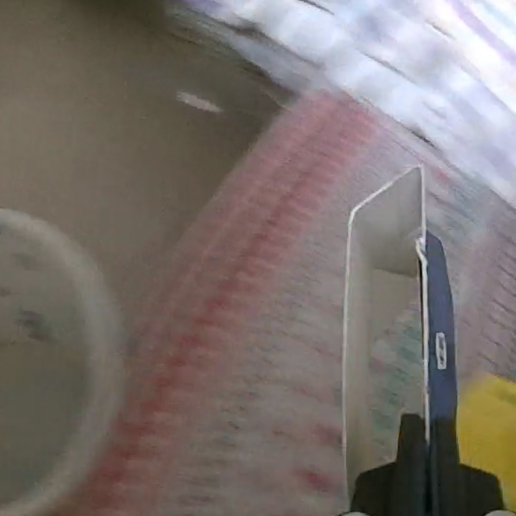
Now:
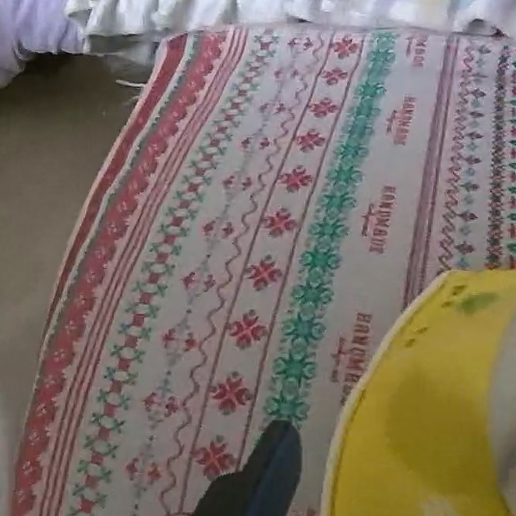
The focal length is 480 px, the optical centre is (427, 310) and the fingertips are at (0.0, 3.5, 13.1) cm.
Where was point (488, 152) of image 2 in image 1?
[513, 305]
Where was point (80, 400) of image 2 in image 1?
[198, 403]
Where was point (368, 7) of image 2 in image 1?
[473, 161]
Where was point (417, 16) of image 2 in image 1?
[505, 192]
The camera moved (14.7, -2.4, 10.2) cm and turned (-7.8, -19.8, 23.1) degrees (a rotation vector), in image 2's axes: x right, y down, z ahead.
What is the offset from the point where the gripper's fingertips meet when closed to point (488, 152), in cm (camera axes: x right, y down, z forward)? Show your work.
Same point in image 1: (513, 305)
Lens distortion: small
Without the rotation = (513, 305) rotated by (7.8, 19.8, -23.1) degrees = (677, 160)
Shift in x = 677 - 488 = 189 px
Pixels from centre = 677 - 427 = 250 px
Depth = (focal length * move right - pixels from centre * move ahead) / shift = (480 * 14.7 - 250 * 10.2) / 189 = (7056 - 2550) / 189 = 4506 / 189 = 23.8 cm
Right of the camera ~ 3.2 cm
Down from the camera ~ -8.2 cm
From the fingertips = (right, down, depth) - fingertips = (3.2, -8.2, 23.8) - (0.0, 3.5, 13.1) = (3.2, -11.7, 10.7) cm
Is that point where the fingertips would close? no
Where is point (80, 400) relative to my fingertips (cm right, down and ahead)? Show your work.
Same point in image 1: (198, 403)
Lens distortion: too large to triangulate
Estimated depth ~ 17.2 cm
Right of the camera ~ -15.6 cm
Down from the camera ~ 4.0 cm
From the fingertips = (right, down, depth) - fingertips = (-15.6, 4.0, 17.2) - (0.0, 3.5, 13.1) = (-15.6, 0.5, 4.1) cm
Is that point where the fingertips would close? no
